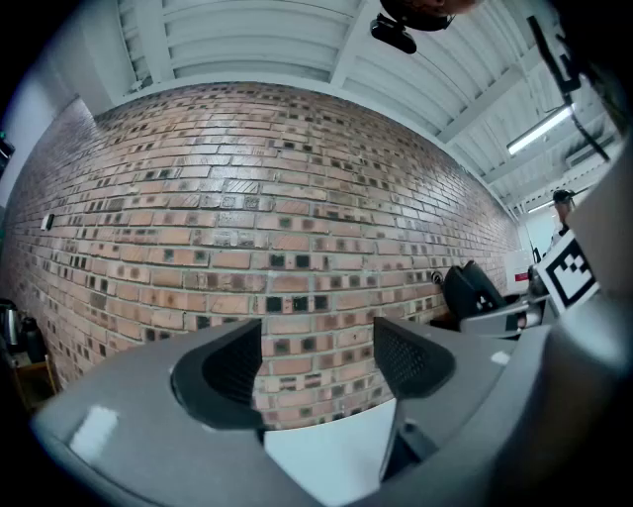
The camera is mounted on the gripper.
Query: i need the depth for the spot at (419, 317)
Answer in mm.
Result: 467 millimeters.
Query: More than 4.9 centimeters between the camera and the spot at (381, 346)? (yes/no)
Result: Yes.
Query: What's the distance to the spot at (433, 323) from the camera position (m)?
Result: 0.477 meters.
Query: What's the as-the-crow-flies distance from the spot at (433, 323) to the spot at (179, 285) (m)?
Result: 0.847 meters.
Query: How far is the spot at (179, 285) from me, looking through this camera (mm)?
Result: 279 millimeters.
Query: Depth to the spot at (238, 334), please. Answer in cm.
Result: 6.2 centimeters.
